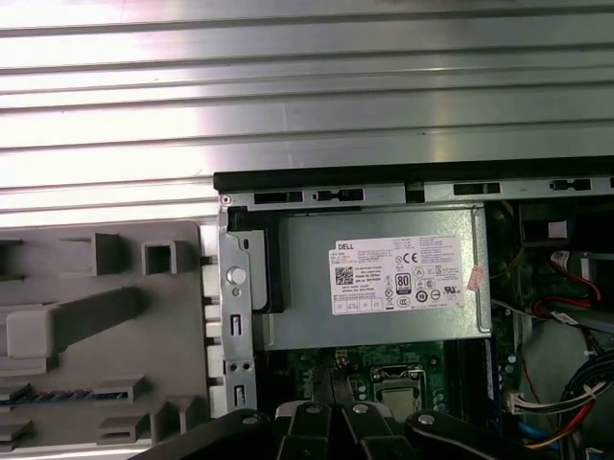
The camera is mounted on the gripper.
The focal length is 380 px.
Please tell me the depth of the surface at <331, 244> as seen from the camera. 21.9 centimeters, roughly.
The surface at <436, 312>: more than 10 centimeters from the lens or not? Yes
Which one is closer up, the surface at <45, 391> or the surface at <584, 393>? Closer: the surface at <584, 393>
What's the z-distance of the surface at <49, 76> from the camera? Its depth is about 37.7 centimeters.
